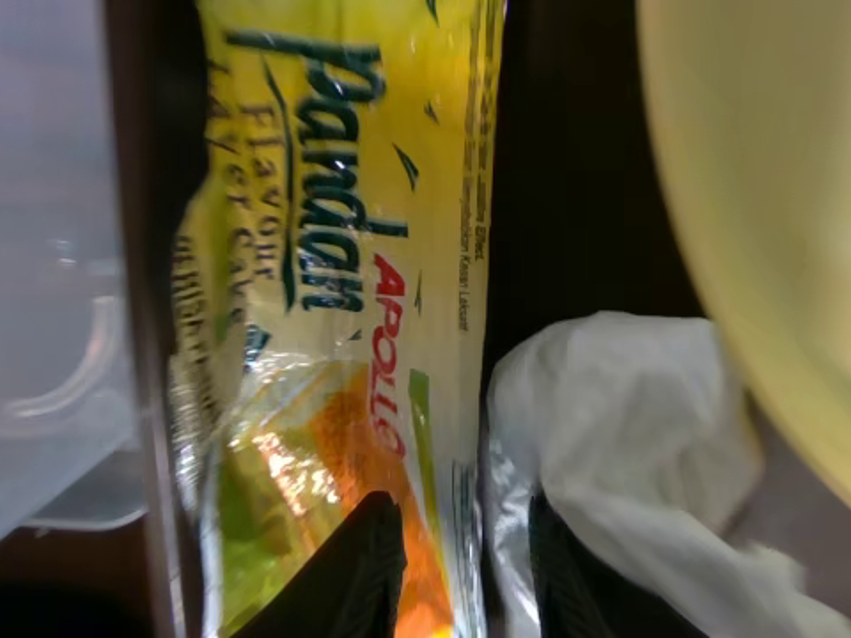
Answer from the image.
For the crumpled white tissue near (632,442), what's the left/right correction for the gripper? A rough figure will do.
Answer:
right: 0.03 metres
